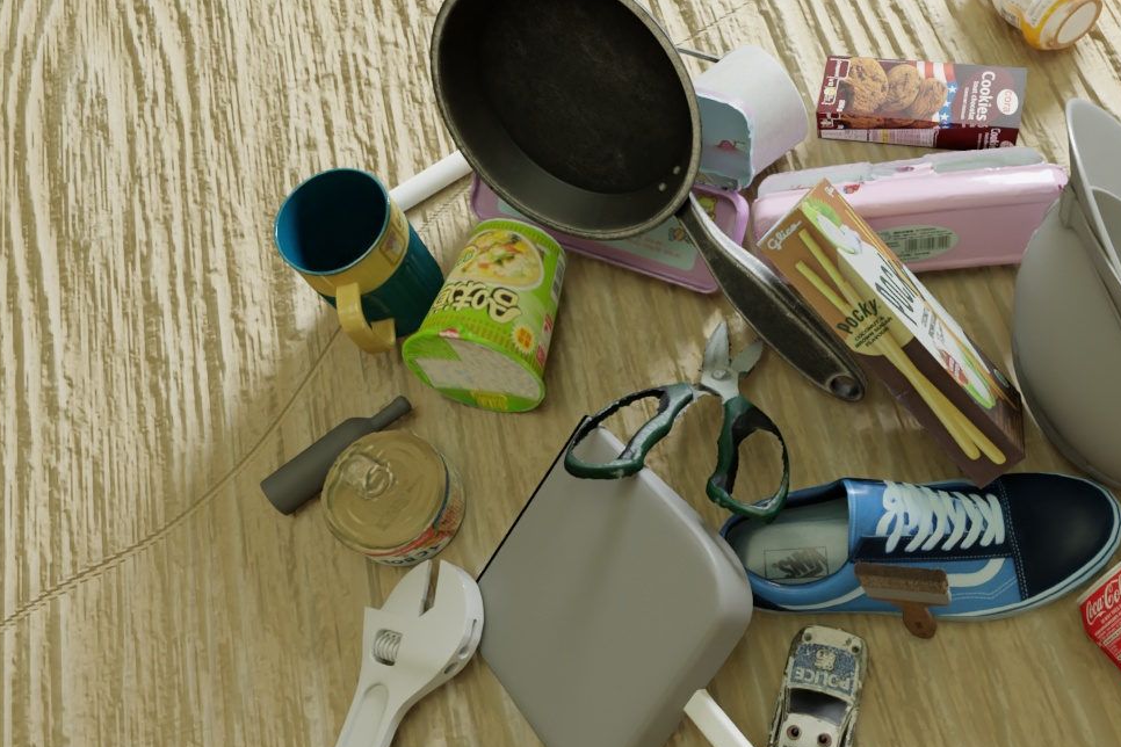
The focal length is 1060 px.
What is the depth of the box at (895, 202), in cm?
72.0
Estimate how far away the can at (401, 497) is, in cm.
71.4
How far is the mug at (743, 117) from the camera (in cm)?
75.8
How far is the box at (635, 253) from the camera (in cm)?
74.2
